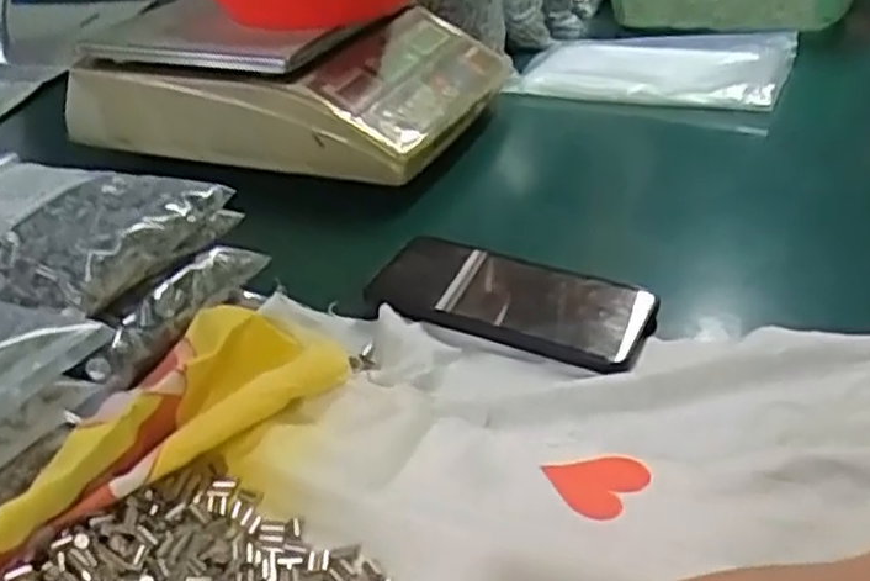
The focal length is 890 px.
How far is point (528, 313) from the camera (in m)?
0.53
